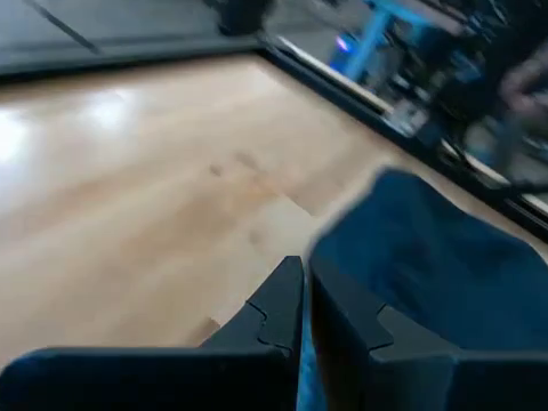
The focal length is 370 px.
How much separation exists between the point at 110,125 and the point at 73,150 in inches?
2.46

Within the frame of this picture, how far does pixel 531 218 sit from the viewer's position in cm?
62.5

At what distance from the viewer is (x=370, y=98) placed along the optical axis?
2.499 ft

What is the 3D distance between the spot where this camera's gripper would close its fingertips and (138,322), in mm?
182

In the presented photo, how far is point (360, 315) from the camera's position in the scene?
69 millimetres

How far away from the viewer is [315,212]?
0.424 meters

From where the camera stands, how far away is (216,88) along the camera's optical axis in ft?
1.860

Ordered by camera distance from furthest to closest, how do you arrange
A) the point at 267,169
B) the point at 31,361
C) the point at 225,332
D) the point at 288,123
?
the point at 288,123
the point at 267,169
the point at 225,332
the point at 31,361

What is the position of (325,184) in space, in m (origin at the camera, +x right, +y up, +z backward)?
(0.067, 0.027, -0.481)

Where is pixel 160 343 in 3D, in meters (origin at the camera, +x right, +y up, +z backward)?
(-0.076, -0.092, -0.243)

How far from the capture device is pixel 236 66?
66.9 cm

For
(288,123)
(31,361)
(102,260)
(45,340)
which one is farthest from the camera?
(288,123)

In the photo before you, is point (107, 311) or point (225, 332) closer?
point (225, 332)

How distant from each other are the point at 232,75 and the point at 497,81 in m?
0.406

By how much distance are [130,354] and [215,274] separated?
276 millimetres

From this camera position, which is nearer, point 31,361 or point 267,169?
point 31,361

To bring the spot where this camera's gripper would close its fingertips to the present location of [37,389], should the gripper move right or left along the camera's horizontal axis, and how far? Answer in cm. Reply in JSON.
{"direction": "left", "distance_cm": 3.1}

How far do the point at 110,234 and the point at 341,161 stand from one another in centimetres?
35.5

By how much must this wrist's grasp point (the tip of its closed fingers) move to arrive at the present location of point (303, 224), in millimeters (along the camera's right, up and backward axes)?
(23, 0, -291)

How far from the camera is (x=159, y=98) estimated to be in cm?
47.9

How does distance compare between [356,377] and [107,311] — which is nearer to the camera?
[356,377]

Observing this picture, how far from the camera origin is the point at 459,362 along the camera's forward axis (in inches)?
1.42

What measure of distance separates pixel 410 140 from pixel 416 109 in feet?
0.197

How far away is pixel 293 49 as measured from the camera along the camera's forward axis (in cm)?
82.2

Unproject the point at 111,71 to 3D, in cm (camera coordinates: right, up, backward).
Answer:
(-21.5, 17.7, -48.3)

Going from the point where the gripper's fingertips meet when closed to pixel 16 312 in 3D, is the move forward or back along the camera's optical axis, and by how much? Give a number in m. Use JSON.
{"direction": "forward", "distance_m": 0.113}

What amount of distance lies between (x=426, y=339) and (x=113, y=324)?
0.753 feet
